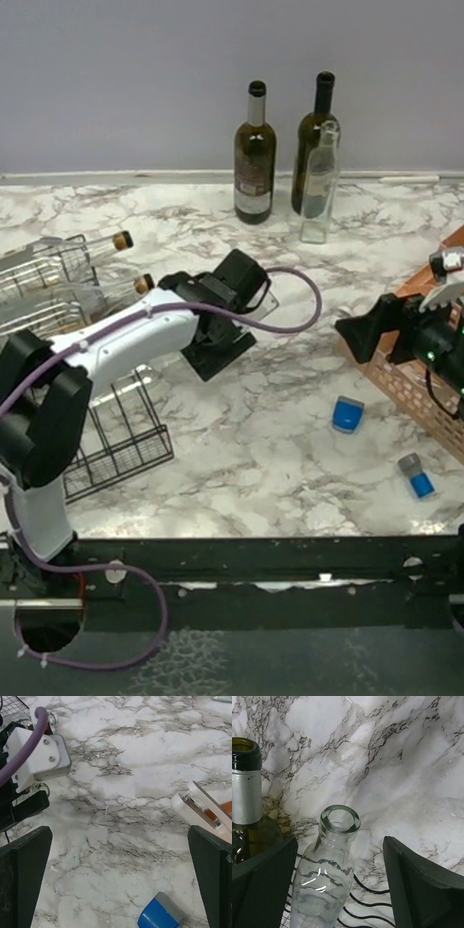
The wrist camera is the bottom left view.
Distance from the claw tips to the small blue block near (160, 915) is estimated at 0.190 meters.
